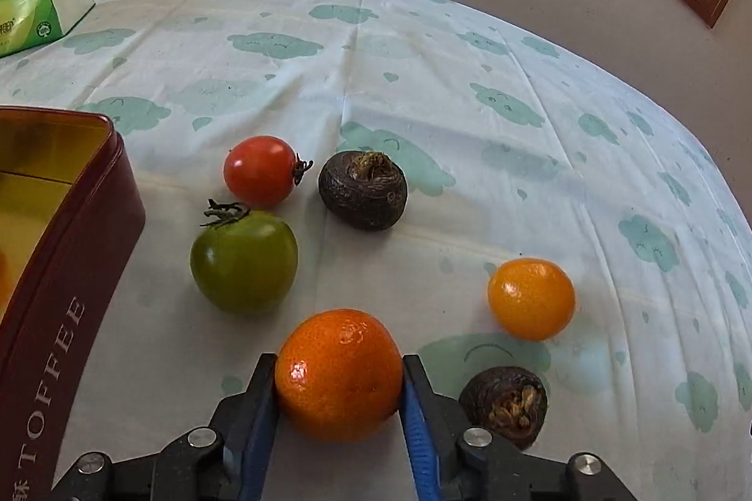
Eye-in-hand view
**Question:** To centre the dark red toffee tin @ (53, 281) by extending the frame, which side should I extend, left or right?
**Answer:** left

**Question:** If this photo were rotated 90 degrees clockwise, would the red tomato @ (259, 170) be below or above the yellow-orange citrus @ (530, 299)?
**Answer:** above

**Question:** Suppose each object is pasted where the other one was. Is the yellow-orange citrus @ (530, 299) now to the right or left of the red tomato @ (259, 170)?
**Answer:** left

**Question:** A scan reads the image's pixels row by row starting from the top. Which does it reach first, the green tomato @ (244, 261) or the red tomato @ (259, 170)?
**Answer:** the red tomato

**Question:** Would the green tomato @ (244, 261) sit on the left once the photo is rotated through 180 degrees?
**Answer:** no

